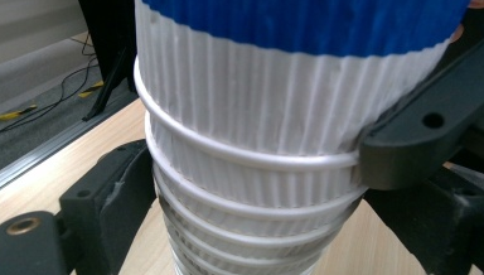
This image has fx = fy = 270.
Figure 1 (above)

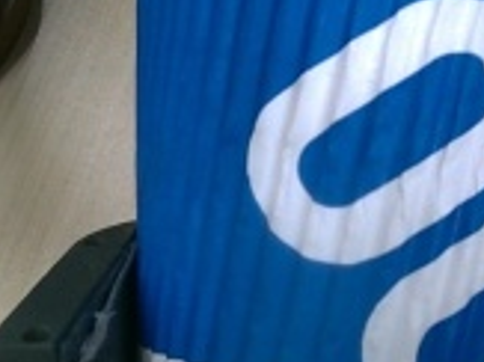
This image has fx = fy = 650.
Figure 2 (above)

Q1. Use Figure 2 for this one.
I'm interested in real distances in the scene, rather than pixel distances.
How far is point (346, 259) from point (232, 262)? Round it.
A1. 1 cm

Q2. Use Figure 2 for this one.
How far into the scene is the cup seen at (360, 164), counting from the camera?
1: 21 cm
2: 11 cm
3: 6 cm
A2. 3

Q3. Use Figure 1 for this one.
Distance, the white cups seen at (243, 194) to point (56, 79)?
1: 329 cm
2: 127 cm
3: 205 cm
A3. 3

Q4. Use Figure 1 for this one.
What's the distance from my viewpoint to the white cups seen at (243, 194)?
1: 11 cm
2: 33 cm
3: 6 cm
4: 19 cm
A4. 3

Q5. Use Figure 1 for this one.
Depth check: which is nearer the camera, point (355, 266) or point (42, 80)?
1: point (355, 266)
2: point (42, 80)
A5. 1

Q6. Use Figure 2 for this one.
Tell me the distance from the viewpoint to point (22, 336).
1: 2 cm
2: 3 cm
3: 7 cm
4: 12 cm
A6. 3

